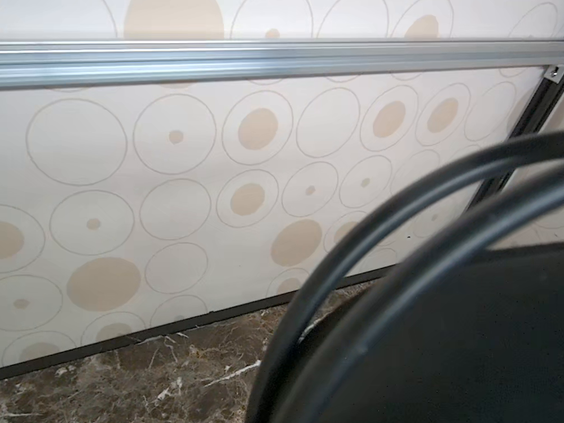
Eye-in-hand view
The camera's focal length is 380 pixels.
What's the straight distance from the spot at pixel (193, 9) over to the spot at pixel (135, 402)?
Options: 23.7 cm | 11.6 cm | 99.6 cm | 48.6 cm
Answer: 48.6 cm
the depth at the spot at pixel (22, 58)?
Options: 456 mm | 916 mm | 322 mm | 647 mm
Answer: 322 mm
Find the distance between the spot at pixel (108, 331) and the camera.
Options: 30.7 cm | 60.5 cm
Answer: 60.5 cm
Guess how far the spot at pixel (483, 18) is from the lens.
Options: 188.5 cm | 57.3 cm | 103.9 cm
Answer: 57.3 cm
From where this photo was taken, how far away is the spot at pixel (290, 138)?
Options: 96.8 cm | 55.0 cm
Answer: 55.0 cm
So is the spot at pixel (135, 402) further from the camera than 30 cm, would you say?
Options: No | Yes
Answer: Yes
